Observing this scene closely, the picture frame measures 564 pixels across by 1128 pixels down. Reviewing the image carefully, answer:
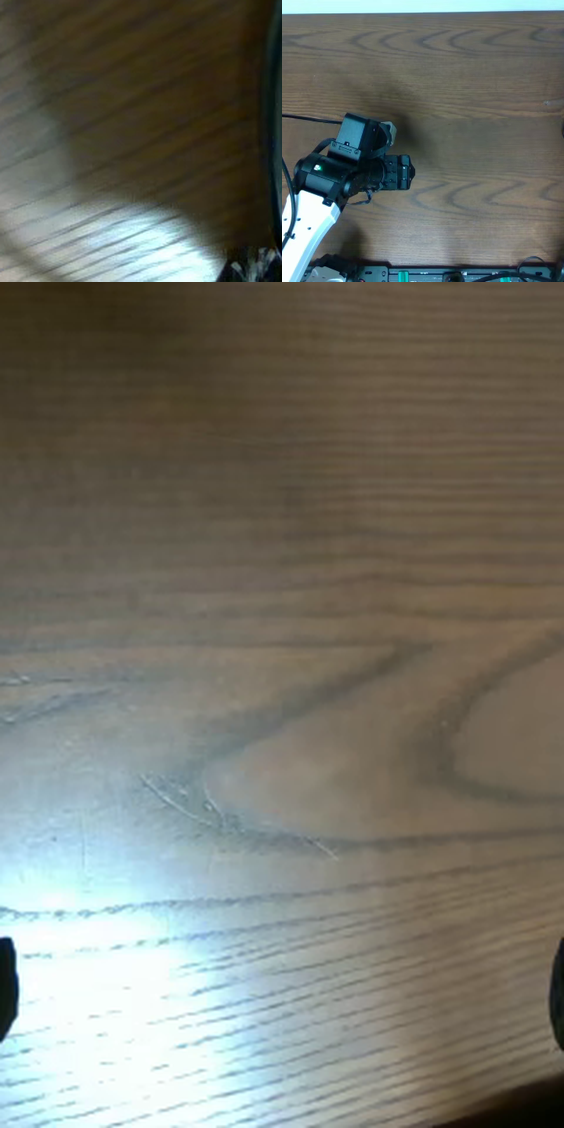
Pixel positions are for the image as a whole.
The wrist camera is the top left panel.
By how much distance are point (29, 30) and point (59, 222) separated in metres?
0.04

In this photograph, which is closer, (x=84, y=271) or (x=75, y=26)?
(x=75, y=26)

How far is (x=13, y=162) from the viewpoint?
91 millimetres

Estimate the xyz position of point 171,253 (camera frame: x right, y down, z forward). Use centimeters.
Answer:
(0.7, 2.4, 9.6)

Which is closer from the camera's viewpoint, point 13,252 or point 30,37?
point 30,37

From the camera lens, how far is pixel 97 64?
0.08 m

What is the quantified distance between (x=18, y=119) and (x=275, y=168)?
0.05 m

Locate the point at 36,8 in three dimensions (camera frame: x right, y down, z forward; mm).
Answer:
(-16, -21, 75)

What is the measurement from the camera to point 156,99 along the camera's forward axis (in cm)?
7.8

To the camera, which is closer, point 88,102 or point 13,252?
point 88,102

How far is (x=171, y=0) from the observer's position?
0.07 metres

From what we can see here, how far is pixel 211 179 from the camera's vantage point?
8.3cm

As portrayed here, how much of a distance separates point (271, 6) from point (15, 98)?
0.152 feet

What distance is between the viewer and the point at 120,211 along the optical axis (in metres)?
0.09

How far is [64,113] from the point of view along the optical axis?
8.4cm

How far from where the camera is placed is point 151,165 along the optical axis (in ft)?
0.28

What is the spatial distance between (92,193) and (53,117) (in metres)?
0.02

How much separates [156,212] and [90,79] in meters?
0.03

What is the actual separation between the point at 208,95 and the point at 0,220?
2.02 inches

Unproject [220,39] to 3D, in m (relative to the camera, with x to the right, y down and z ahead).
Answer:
(0.013, -0.016, 0.070)

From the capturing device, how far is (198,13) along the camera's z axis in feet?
0.23
